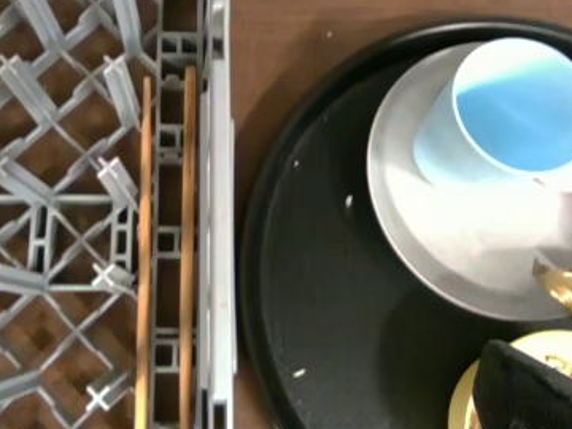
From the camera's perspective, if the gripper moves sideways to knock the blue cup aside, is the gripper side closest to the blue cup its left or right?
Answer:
right
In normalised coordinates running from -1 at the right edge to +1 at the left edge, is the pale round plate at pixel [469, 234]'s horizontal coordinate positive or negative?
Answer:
negative
